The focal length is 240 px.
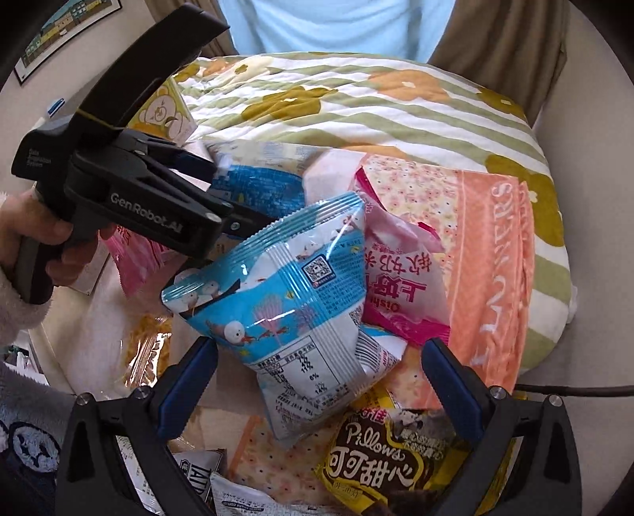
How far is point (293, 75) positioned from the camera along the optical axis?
0.715m

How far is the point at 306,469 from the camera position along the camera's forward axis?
0.132 metres

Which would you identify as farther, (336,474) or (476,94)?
(476,94)

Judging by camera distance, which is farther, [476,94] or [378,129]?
[476,94]

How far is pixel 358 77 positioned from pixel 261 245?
875mm

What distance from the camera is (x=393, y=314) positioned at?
16.4 centimetres

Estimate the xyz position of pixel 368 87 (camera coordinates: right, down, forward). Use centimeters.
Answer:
(16.5, -58.9, 61.1)

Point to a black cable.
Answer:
(574,390)

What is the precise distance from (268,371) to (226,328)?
1.10 inches

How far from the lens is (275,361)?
103mm

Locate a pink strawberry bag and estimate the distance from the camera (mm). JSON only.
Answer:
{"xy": [400, 286], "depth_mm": 152}

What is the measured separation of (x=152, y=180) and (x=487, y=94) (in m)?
1.110

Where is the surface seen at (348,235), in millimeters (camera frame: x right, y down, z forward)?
(16, -18, 121)

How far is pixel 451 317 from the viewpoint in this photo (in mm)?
162

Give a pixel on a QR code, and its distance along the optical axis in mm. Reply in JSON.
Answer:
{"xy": [318, 269], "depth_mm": 111}

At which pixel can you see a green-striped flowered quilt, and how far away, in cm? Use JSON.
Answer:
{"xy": [356, 106], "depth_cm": 56.3}

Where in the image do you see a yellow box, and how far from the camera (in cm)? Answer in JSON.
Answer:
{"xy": [166, 111], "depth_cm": 22.6}

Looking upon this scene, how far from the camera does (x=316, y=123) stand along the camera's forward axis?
531 mm

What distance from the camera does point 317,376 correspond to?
107mm

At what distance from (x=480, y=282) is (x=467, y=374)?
122 mm

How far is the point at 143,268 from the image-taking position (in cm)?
15.7

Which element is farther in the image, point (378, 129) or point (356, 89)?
point (356, 89)
